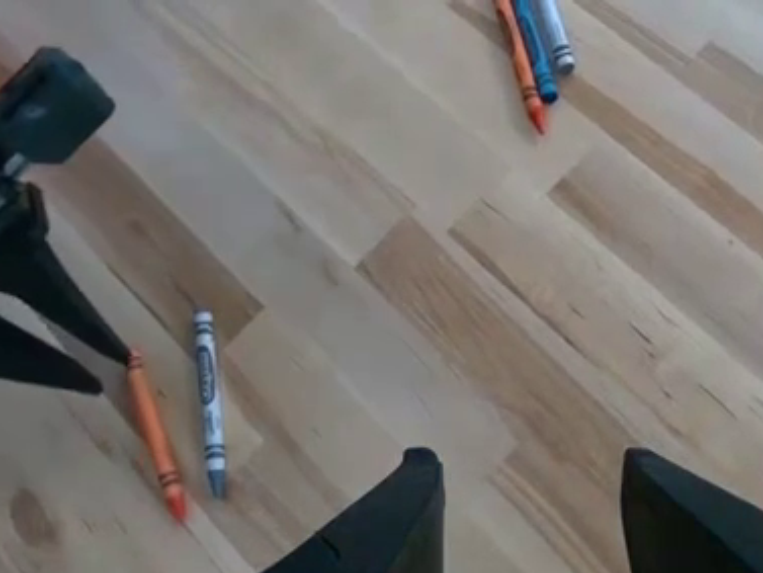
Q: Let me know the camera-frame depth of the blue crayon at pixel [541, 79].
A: That's 323 millimeters.
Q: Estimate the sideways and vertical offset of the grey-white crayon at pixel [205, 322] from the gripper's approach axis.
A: It's 146 millimeters to the left and 37 millimeters down in the gripper's frame.
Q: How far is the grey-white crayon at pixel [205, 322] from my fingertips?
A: It measures 258 millimeters.
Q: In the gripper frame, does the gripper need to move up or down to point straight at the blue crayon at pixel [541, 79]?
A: To aim directly at the blue crayon at pixel [541, 79], the end effector must shift, in its own frame, up.
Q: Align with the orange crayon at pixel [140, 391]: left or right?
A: left
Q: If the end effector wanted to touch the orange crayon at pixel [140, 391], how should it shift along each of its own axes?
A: The fingertips will meet the orange crayon at pixel [140, 391] after a gripper-frame move of 177 millimeters to the left, 68 millimeters down and 196 millimeters forward.
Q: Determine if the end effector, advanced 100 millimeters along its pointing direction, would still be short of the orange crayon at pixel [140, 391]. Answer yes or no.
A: Yes
